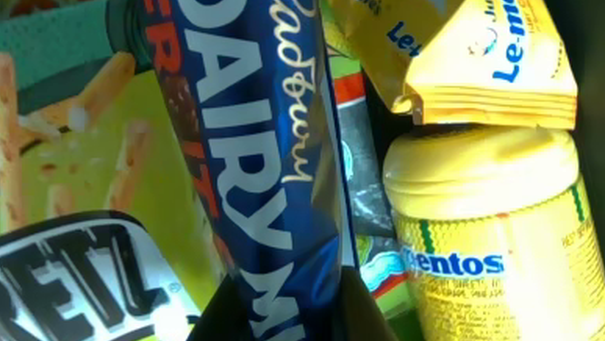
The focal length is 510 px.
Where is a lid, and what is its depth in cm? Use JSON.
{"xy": [477, 171], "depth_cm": 13.4}
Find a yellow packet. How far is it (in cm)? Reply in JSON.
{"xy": [446, 28], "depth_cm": 12.6}
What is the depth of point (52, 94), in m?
0.113
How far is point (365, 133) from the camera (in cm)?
16.5
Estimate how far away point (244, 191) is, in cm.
6.7
